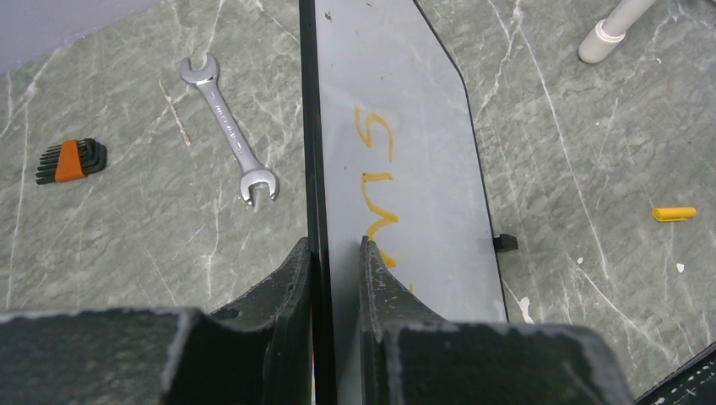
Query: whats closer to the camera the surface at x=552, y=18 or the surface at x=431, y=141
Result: The surface at x=431, y=141
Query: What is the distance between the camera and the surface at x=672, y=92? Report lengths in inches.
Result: Roughly 17.6 in
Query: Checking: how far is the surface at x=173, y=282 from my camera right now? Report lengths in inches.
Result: Roughly 15.3 in
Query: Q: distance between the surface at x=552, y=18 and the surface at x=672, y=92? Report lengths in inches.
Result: Roughly 6.8 in
